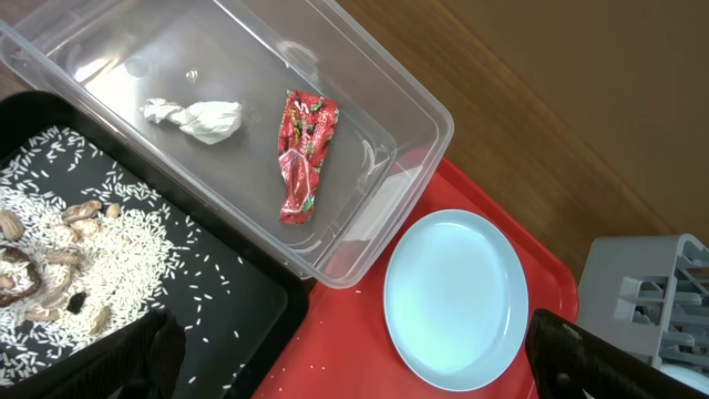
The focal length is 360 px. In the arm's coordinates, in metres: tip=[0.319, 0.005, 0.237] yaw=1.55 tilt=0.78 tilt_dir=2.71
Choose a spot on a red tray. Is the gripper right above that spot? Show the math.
Red tray: pixel (340, 364)
Going straight down, the gripper lands at: (249, 299)
Error right in the image ≈ 0.087 m
Error up in the image ≈ -0.058 m
Image right, in the arm's axes = (cos(yaw), sin(yaw)) = (cos(1.55), sin(1.55)) = (0.021, 1.000)
Image up, in the arm's axes = (-sin(yaw), cos(yaw)) = (-1.000, 0.021)
Move = error right × image right + error up × image up = 0.087 × (0.021, 1.000) + (-0.058) × (-1.000, 0.021) = (0.060, 0.086) m
Target = tip + move = (0.319, 0.005) + (0.060, 0.086) = (0.379, 0.091) m
Distance to move = √(0.060² + 0.086²) = 0.105 m
Lined up (within 0.02 m)? 0.105 ≥ 0.02, so no
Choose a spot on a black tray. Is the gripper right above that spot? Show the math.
Black tray: pixel (261, 310)
Going straight down, the gripper lands at: (249, 299)
Error right in the image ≈ 0.011 m
Error up in the image ≈ -0.010 m
Image right, in the arm's axes = (cos(yaw), sin(yaw)) = (cos(1.55), sin(1.55)) = (0.021, 1.000)
Image up, in the arm's axes = (-sin(yaw), cos(yaw)) = (-1.000, 0.021)
Move = error right × image right + error up × image up = 0.011 × (0.021, 1.000) + (-0.010) × (-1.000, 0.021) = (0.010, 0.011) m
Target = tip + move = (0.319, 0.005) + (0.010, 0.011) = (0.329, 0.016) m
Distance to move = √(0.010² + 0.011²) = 0.015 m
Lined up (within 0.02 m)? 0.015 < 0.02, so yes
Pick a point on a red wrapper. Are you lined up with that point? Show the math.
Red wrapper: pixel (311, 112)
Going straight down, the gripper lands at: (249, 299)
Error right in the image ≈ 0.045 m
Error up in the image ≈ 0.182 m
Image right, in the arm's axes = (cos(yaw), sin(yaw)) = (cos(1.55), sin(1.55)) = (0.021, 1.000)
Image up, in the arm's axes = (-sin(yaw), cos(yaw)) = (-1.000, 0.021)
Move = error right × image right + error up × image up = 0.045 × (0.021, 1.000) + 0.182 × (-1.000, 0.021) = (-0.181, 0.049) m
Target = tip + move = (0.319, 0.005) + (-0.181, 0.049) = (0.138, 0.054) m
Distance to move = √((-0.181)² + 0.049²) = 0.188 m
Lined up (within 0.02 m)? 0.188 ≥ 0.02, so no
